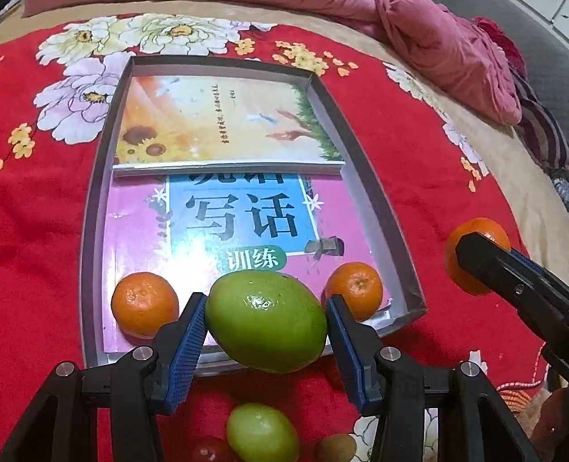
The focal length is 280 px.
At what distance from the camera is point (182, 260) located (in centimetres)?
17.6

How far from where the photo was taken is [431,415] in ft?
0.56

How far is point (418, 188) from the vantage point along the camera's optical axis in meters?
0.29

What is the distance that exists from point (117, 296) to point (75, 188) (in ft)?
0.35

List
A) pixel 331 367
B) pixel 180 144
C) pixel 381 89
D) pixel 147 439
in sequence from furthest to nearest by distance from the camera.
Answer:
pixel 381 89
pixel 180 144
pixel 331 367
pixel 147 439

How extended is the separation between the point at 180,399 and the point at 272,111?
0.27 metres

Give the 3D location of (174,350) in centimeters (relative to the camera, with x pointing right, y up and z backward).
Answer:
(-3.5, -3.8, -7.8)

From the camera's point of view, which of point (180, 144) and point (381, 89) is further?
point (381, 89)

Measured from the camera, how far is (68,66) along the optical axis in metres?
0.21

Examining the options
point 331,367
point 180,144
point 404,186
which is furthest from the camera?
point 404,186

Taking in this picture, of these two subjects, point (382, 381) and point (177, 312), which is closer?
point (382, 381)

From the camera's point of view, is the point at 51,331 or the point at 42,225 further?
the point at 42,225

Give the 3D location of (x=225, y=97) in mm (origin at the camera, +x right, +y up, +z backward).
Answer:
(-60, 139, -260)

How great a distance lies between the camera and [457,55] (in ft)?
1.50

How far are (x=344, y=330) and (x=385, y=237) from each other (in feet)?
0.50

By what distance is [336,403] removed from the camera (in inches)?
6.61

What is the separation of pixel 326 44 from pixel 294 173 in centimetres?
31.4

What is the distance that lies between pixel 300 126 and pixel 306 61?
0.535ft

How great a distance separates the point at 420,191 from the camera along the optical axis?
0.958 ft

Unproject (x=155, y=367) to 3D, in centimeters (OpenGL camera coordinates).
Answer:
(-3.9, -4.2, -7.1)

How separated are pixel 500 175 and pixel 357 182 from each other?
1.363 ft

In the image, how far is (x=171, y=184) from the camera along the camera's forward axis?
0.20 m

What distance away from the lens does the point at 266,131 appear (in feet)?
0.82
